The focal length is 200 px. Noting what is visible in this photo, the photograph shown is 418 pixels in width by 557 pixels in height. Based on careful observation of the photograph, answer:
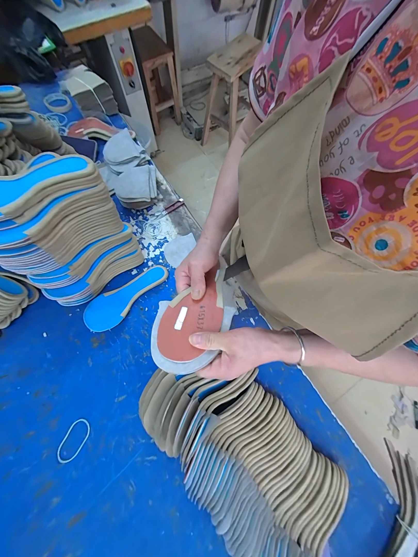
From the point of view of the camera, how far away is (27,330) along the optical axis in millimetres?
495

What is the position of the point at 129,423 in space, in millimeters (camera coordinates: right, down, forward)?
(-182, 331, 450)

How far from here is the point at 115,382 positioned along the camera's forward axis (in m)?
0.473

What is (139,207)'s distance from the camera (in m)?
0.604

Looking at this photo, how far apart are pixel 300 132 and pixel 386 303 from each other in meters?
0.159

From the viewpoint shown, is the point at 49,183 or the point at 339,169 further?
the point at 49,183

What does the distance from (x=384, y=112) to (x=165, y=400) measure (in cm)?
49.5

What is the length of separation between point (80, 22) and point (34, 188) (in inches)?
39.64

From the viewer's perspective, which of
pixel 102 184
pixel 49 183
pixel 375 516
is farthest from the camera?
pixel 375 516

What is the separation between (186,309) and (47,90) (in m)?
1.011

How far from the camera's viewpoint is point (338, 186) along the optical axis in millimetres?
163

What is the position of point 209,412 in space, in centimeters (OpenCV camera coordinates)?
(0.1, 26.6, 39.1)

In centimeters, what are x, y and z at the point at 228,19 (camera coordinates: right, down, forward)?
(13.3, -172.3, 130.7)

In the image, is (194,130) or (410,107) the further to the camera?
(194,130)

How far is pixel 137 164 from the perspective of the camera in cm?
63.4

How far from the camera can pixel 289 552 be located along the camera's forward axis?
0.329 metres

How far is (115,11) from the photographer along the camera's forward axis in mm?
816

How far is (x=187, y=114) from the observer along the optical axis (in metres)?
1.564

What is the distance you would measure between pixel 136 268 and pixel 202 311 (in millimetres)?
338

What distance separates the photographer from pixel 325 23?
0.474 feet

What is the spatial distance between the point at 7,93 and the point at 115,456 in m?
0.798

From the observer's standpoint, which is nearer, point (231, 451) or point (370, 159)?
point (370, 159)

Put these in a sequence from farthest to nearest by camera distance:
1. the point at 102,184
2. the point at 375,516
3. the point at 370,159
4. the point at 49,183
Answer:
1. the point at 375,516
2. the point at 102,184
3. the point at 49,183
4. the point at 370,159
